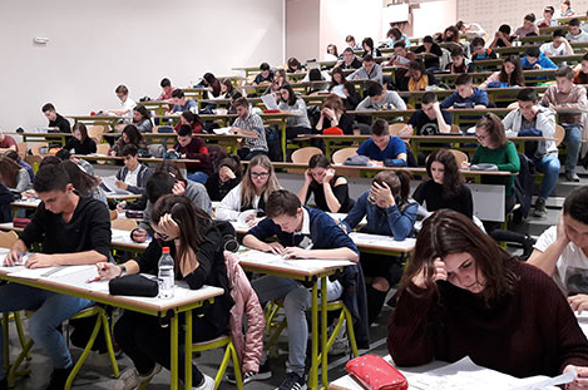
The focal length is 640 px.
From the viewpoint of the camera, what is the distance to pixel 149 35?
14.4 meters

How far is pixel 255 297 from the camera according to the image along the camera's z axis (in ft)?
10.6

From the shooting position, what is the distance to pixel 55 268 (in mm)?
3347

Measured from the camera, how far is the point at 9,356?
3.89 metres

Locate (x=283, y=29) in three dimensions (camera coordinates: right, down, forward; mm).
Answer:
(-279, -4594, 17738)

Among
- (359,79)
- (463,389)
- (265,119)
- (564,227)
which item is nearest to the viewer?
(463,389)

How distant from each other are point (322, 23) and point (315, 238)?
47.4ft

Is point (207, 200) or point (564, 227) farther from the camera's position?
point (207, 200)

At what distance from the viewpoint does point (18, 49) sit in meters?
12.2

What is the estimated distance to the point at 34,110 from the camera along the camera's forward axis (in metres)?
12.4

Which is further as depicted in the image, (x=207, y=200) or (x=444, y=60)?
(x=444, y=60)

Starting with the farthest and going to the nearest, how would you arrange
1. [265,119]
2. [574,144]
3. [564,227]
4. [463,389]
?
[265,119] > [574,144] > [564,227] > [463,389]

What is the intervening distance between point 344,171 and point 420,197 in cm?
155

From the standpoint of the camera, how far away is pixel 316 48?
56.6 ft

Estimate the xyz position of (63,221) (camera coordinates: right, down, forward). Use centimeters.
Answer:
(-129, 15, 359)

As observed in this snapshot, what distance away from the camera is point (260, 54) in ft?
56.3

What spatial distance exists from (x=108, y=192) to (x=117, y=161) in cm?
211

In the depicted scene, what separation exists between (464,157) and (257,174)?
2.14m

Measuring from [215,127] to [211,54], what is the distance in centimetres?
688

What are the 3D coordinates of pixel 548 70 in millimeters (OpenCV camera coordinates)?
(3380, -1649, 8507)

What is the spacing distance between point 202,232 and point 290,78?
10.2 m

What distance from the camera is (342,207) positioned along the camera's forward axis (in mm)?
5207
